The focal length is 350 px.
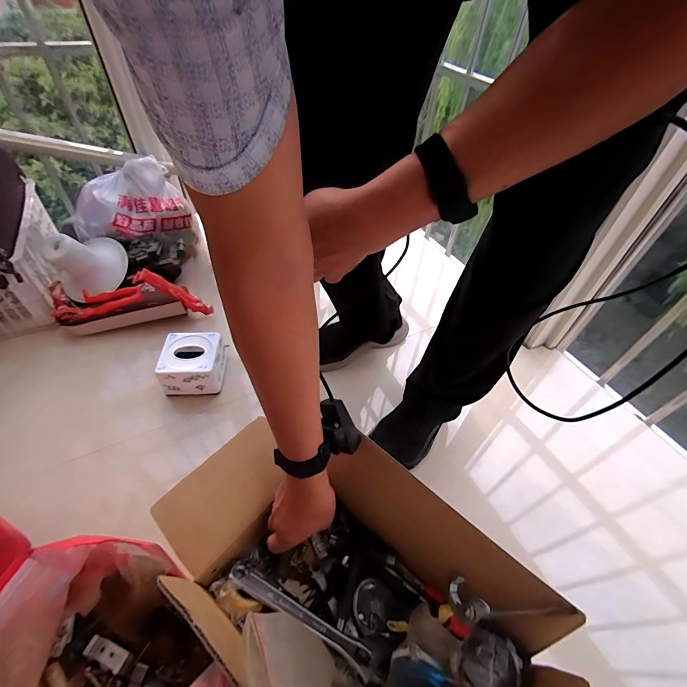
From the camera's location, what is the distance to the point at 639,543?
887 millimetres

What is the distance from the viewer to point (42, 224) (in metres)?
0.910

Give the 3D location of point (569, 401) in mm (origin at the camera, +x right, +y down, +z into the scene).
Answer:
(614, 159, 943)

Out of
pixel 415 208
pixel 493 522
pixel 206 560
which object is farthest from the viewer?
pixel 493 522

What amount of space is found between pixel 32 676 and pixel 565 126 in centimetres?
74.2

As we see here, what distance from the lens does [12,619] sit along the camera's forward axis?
0.390m

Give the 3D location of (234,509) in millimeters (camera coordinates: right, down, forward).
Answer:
(-149, 226, 473)

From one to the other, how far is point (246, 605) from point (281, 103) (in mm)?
526

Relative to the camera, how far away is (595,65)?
209mm

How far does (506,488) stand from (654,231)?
0.960 metres

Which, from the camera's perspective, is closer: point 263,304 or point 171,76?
point 171,76

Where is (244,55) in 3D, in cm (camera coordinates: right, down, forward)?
(-4.7, -13.6, 16.5)

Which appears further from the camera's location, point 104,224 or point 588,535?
point 588,535

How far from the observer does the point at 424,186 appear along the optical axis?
278mm

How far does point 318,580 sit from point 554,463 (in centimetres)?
89.2

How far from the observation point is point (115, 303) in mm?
770

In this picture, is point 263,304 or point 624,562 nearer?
point 263,304

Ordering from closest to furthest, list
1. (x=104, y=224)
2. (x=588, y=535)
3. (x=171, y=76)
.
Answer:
(x=171, y=76) < (x=104, y=224) < (x=588, y=535)

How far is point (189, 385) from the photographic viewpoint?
68.0cm

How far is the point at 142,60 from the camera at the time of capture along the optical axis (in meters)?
0.162

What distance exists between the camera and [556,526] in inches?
44.67

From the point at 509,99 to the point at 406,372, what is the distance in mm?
1380

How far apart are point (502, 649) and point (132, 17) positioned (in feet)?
1.905
